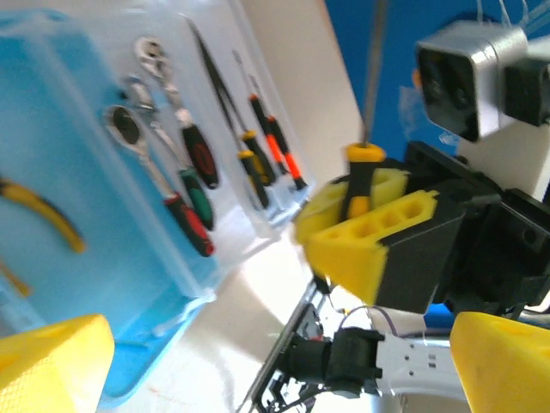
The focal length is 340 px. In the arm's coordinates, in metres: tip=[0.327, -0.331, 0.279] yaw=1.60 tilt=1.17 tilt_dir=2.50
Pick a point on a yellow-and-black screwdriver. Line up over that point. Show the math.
Yellow-and-black screwdriver: pixel (365, 155)
Spot straight below the gripper: left of the image
Error right in the image ≈ 0.051 m
Error up in the image ≈ 0.075 m
Image right, in the arm's axes = (cos(yaw), sin(yaw)) = (cos(1.60), sin(1.60)) = (-0.029, 1.000)
Image up, in the arm's axes = (-sin(yaw), cos(yaw)) = (-1.000, -0.029)
Move = error right × image right + error up × image up = 0.051 × (-0.029, 1.000) + 0.075 × (-1.000, -0.029) = (-0.076, 0.049) m
Target = tip + move = (0.327, -0.331) + (-0.076, 0.049) = (0.251, -0.282) m
Distance to move = √((-0.076)² + 0.049²) = 0.090 m
Lined up to begin with (within 0.02 m)? 0.090 ≥ 0.02, so no
